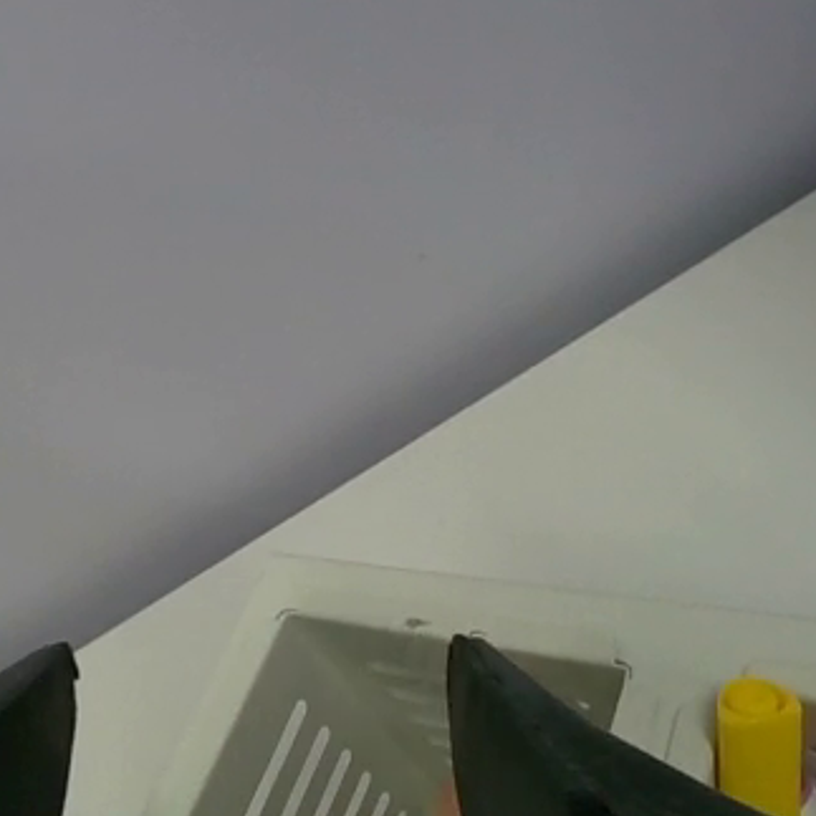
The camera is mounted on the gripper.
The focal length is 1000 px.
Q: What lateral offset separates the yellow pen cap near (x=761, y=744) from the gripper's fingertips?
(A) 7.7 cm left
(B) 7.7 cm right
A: (B)
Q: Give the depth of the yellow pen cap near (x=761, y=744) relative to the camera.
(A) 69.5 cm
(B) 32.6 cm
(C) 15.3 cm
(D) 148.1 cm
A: (C)
